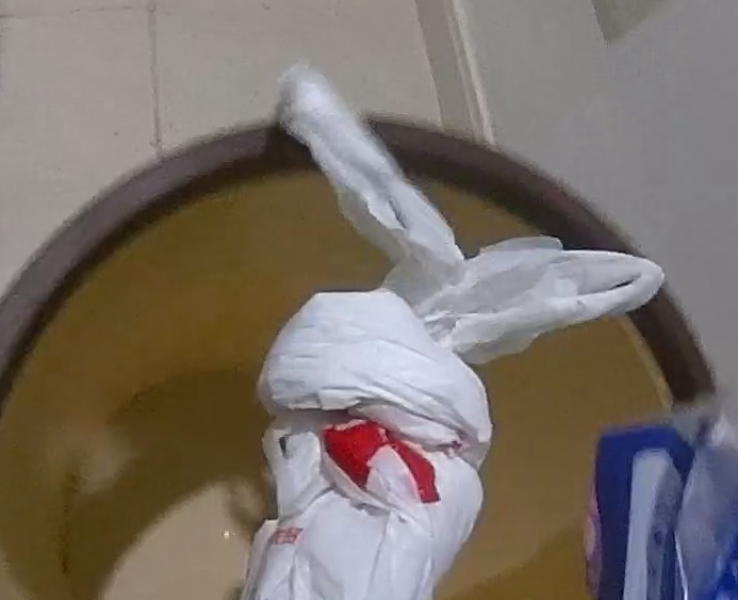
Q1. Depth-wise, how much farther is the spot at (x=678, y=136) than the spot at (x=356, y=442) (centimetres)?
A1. 40.6 cm

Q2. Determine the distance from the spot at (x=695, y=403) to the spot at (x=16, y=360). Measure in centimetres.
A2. 20.6 cm

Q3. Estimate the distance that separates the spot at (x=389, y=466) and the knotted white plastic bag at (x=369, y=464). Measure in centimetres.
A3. 0.4 cm

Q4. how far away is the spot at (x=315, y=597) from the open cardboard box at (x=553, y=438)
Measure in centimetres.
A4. I'd need a view that shows the open cardboard box, and this one doesn't.

